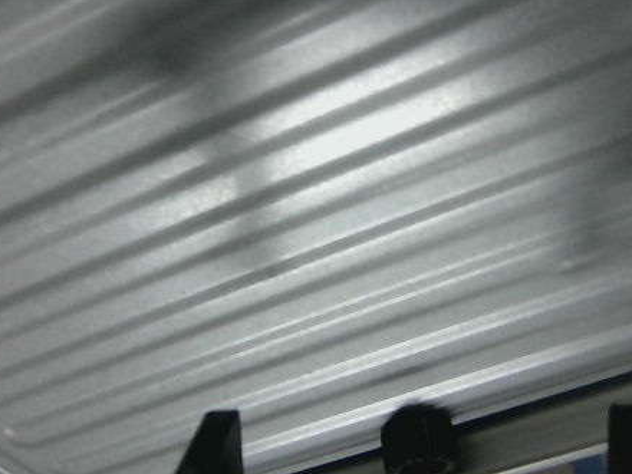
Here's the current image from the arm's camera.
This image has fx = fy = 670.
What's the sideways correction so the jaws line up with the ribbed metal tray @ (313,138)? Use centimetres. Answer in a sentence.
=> The left/right displacement of the ribbed metal tray @ (313,138) relative to the tool tip is 2.3 centimetres left.
